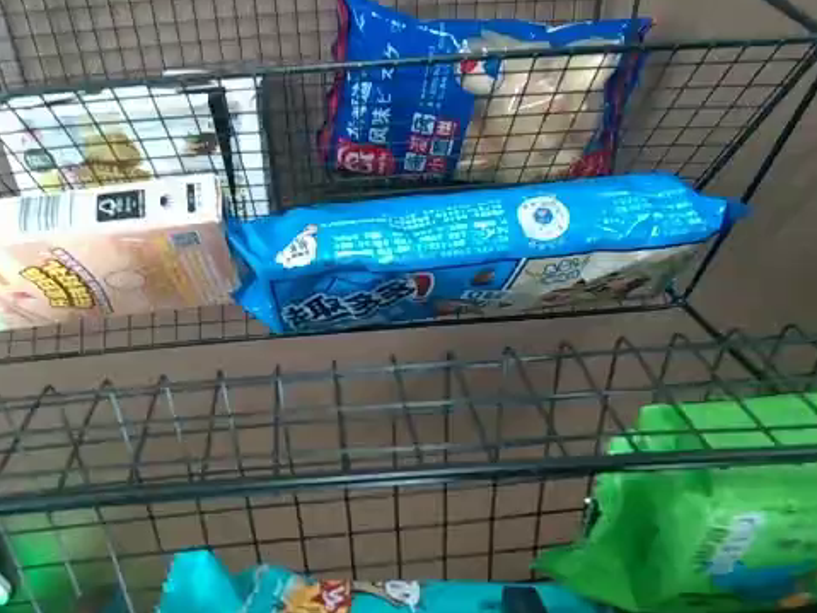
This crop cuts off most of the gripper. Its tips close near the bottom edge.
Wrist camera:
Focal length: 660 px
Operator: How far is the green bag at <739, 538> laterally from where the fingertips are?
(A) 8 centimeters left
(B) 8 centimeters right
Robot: (B)
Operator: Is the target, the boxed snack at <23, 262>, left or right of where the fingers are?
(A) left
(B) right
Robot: (A)
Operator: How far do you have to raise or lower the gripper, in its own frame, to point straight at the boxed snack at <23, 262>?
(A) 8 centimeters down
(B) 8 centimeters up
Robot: (B)
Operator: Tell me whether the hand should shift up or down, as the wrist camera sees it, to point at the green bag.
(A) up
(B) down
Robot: (A)
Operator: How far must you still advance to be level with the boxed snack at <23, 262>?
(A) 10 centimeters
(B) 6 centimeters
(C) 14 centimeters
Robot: (C)
